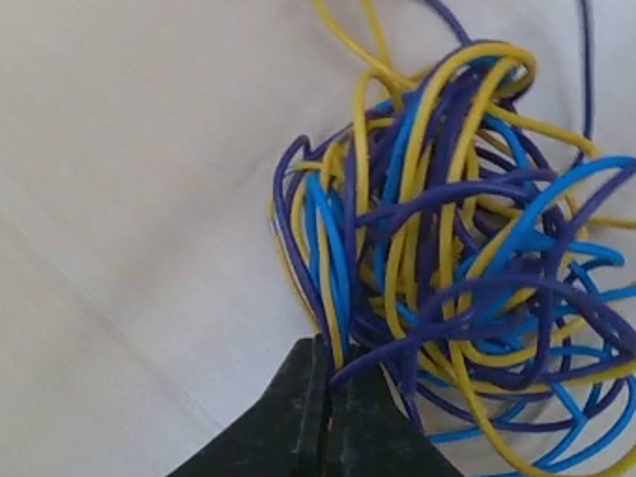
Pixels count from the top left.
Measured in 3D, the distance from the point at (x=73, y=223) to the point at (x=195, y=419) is 5.3 cm.
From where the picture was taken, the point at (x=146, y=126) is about 16.8 cm away.
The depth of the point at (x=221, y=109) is 16.5 cm.
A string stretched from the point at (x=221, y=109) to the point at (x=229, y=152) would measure 1.0 cm.
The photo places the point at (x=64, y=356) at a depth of 17.3 cm.
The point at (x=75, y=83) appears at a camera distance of 17.0 cm.
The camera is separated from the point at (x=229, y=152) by 16.5 cm.
